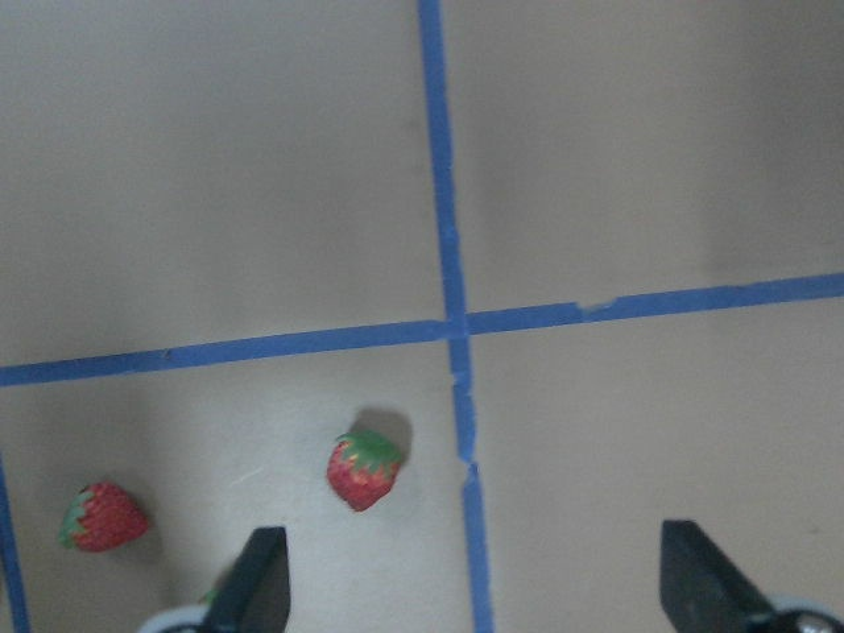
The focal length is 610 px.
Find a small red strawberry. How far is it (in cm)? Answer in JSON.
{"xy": [103, 520], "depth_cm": 27.6}
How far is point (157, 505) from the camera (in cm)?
29.8
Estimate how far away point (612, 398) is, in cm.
27.5
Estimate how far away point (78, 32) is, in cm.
28.4
